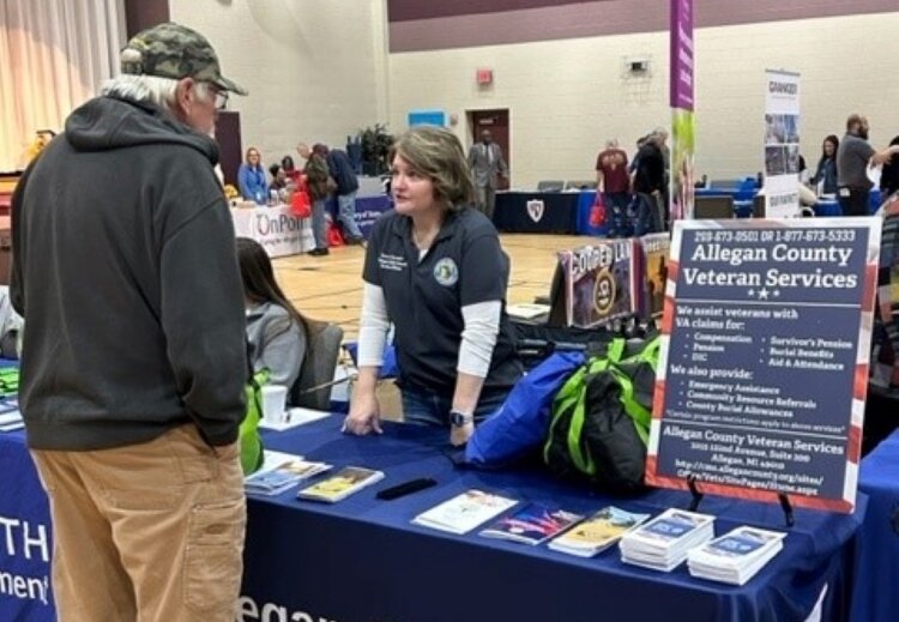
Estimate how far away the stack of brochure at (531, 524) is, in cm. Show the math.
Edge pixels: (479, 533), (583, 516)
True size parallel to the image plane: about 18.1 cm
Size in pixels = sqrt((583 - 479)^2 + (533 - 516)^2) = 105 px
Focal length: about 1060 px
Depth = focal length * true size / size in pixels = 1060 * 18.1 / 105 = 182.7 cm
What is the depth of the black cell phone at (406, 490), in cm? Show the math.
Edge pixels: (377, 498), (434, 479)
True size parallel to the image plane: about 11.7 cm
Size in pixels = sqrt((434 - 377)^2 + (498 - 479)^2) = 60 px
Depth = focal length * true size / size in pixels = 1060 * 11.7 / 60 = 206.7 cm
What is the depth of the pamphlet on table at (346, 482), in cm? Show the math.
Edge pixels: (296, 497), (384, 474)
True size parallel to the image plane: about 17.8 cm
Size in pixels = sqrt((384 - 296)^2 + (497 - 474)^2) = 91 px
Depth = focal length * true size / size in pixels = 1060 * 17.8 / 91 = 207.3 cm
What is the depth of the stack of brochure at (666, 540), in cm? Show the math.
Edge pixels: (626, 564), (711, 515)
True size parallel to the image plane: about 15.3 cm
Size in pixels = sqrt((711 - 626)^2 + (564 - 515)^2) = 98 px
Depth = focal length * true size / size in pixels = 1060 * 15.3 / 98 = 165.5 cm
